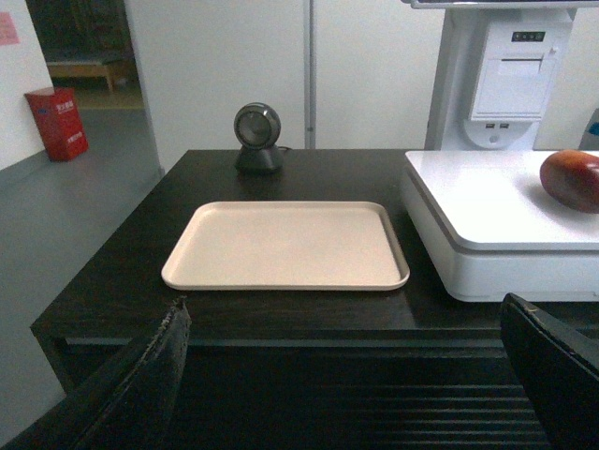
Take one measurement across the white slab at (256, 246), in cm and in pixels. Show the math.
Real size ≈ 29.9 cm
Edge pixels: (176, 246), (399, 246)
Apparent size = 399 - 176 = 223 px
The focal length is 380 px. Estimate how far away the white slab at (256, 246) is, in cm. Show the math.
Distance = focal length * real size / apparent size = 380 * 29.9 / 223 = 51.0 cm
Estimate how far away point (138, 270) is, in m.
0.479
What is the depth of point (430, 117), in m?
0.714
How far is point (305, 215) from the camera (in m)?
0.602
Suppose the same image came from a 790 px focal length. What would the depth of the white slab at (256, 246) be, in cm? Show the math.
Distance = focal length * real size / apparent size = 790 * 29.9 / 223 = 105.9 cm
